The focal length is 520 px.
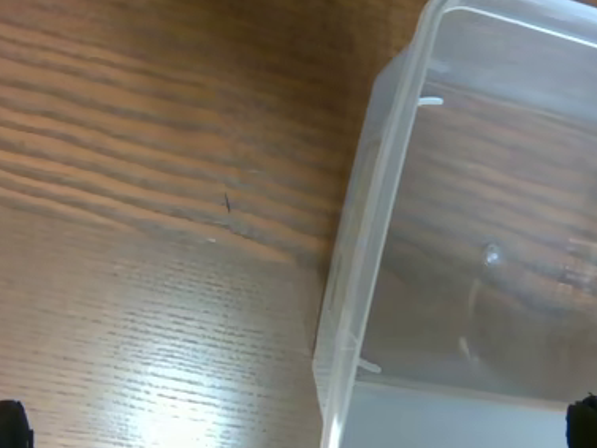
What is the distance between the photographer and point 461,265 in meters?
0.275

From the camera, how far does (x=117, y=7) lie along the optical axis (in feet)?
0.791

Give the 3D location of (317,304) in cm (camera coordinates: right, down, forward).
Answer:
(1.0, 4.2, 26.6)

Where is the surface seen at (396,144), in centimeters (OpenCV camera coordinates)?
(3.2, -2.6, 16.8)

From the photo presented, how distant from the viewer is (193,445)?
26.4 cm

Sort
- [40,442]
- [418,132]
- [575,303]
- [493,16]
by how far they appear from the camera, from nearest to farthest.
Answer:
[40,442] < [493,16] < [418,132] < [575,303]

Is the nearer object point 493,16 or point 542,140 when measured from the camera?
point 493,16

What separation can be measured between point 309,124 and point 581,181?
0.511ft

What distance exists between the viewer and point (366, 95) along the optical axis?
0.259 meters

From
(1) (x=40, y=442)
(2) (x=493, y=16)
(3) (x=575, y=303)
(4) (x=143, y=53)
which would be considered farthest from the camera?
(3) (x=575, y=303)

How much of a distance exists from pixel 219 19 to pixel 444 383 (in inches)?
8.76

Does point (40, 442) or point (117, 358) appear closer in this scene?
point (40, 442)

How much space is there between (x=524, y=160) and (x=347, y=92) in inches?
4.09

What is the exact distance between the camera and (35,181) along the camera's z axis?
24.3 cm

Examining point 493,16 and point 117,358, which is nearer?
point 493,16

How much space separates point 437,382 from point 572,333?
8.5cm

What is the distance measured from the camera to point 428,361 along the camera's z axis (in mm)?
277

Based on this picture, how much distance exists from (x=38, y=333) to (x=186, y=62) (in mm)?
147

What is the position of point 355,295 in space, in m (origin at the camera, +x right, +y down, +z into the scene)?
(0.020, 0.025, 0.177)

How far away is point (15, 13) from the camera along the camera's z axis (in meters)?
0.236

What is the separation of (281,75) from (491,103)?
0.111m

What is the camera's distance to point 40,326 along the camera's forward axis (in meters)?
0.249

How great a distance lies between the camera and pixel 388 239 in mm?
268
